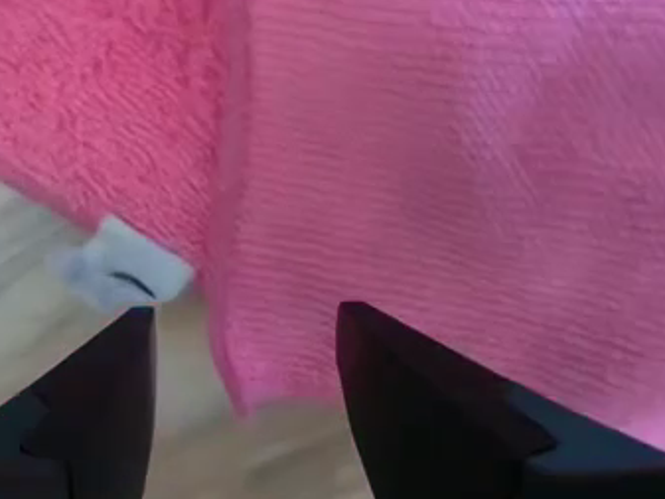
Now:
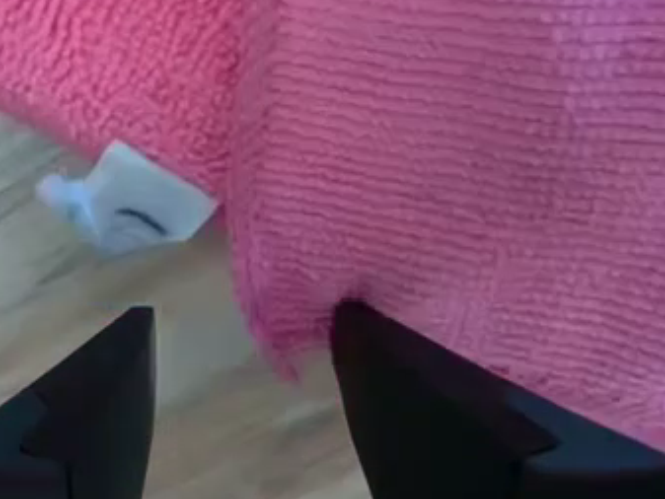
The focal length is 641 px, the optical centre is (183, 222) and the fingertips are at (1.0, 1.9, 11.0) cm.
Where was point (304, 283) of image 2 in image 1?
[273, 330]
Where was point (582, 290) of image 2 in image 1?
[509, 343]
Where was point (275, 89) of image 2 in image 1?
[249, 164]
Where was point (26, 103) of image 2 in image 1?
[36, 183]
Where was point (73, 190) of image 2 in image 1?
[74, 255]
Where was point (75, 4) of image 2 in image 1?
[79, 104]
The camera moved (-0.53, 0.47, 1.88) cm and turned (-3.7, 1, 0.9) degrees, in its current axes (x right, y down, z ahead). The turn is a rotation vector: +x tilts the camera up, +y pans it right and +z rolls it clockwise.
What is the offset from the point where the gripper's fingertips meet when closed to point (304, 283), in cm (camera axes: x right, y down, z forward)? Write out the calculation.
In image 1: (273, 330)
Lens distortion: small
Without the rotation = (273, 330) rotated by (3.7, -1, -0.9) degrees = (262, 286)
Disparity in x = 262 - 304 = -42 px
Pixels from centre = 262 - 183 = 79 px
Depth = (focal length * move right - pixels from centre * move ahead) / disparity = (641 * (-0.53) - 79 * 1.88) / (-42) = (-339.73 - 148.52) / (-42) = -488.25 / (-42) = 11.6 cm
Right of the camera = (x - centre x) * depth / focal length = (304 - 183) * 11.6 / 641 = 2.2 cm
Down from the camera = (y - centre y) * depth / focal length = (283 - 222) * 11.6 / 641 = 1.1 cm
From the fingertips = (right, down, depth) - fingertips = (2.2, 1.1, 11.6) - (1.0, 1.9, 11.0) = (1.2, -0.8, 0.6) cm
If I closed now, would that point be between the fingertips? maybe
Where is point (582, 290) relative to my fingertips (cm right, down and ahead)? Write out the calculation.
In image 1: (509, 343)
Lens distortion: small
Without the rotation = (509, 343) rotated by (3.7, -1, -0.9) degrees = (493, 295)
Disparity in x = 493 - 582 = -89 px
Pixels from centre = 493 - 183 = 310 px
Depth = (focal length * move right - pixels from centre * move ahead) / disparity = (641 * (-0.53) - 310 * 1.88) / (-89) = (-339.73 - 582.8) / (-89) = -922.53 / (-89) = 10.4 cm
Right of the camera = (x - centre x) * depth / focal length = (582 - 183) * 10.4 / 641 = 6.5 cm
Down from the camera = (y - centre y) * depth / focal length = (290 - 222) * 10.4 / 641 = 1.1 cm
From the fingertips = (right, down, depth) - fingertips = (6.5, 1.1, 10.4) - (1.0, 1.9, 11.0) = (5.5, -0.8, -0.6) cm
If I closed now, would that point be between the fingertips? no
